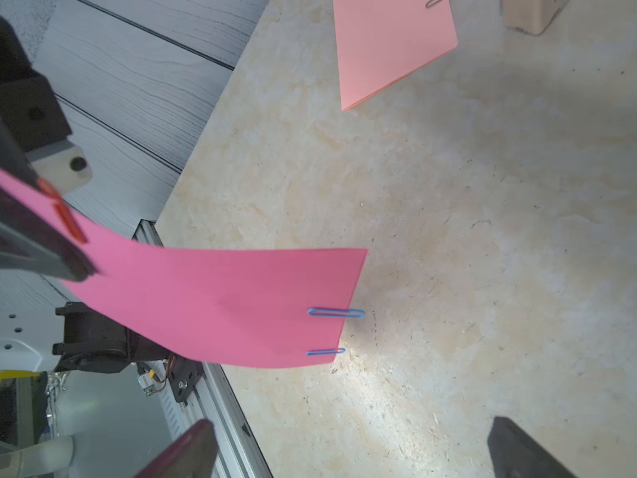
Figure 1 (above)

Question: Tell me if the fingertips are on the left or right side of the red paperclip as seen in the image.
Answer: right

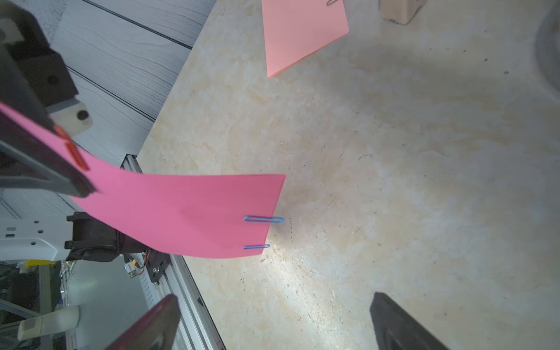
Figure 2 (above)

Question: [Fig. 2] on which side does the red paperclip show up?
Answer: left

